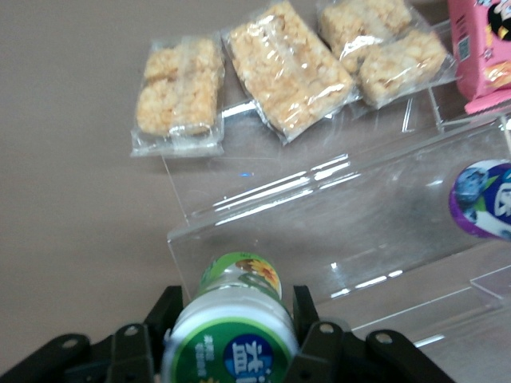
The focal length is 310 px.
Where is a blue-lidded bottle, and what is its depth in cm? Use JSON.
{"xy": [483, 200], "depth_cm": 17.0}
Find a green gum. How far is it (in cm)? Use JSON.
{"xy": [232, 330], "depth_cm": 11.2}
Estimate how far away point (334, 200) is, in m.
0.209
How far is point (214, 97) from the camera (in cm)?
23.8
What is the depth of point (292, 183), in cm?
28.2
